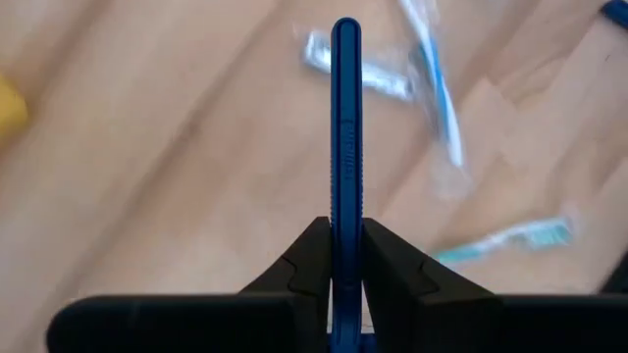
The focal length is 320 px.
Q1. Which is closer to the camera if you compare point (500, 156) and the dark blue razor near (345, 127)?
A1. the dark blue razor near (345, 127)

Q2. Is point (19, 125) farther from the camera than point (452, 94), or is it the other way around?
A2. point (452, 94)

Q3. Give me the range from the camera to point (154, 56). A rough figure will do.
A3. 188 millimeters

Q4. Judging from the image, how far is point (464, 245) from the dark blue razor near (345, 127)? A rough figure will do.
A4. 190 millimeters

